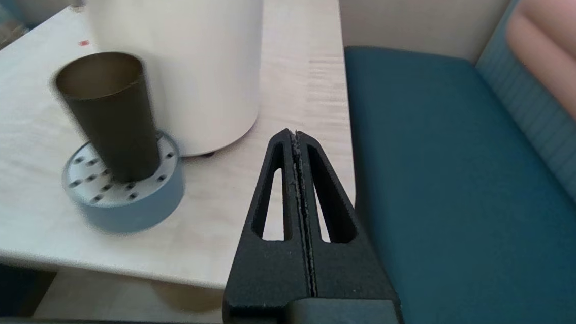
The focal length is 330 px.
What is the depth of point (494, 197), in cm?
79.5
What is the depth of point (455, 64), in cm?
124.2
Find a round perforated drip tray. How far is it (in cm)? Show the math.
Pixel: (124, 207)
Edge pixels: (67, 192), (182, 178)
Size in the image = √((182 - 67)² + (192 - 178)²) = 116 px
True size ≈ 11.7 cm
Depth = focal length · true size / size in the image = 330 · 11.7 / 116 = 33.3 cm
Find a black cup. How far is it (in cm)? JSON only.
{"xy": [117, 100], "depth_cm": 27.1}
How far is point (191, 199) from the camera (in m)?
0.395
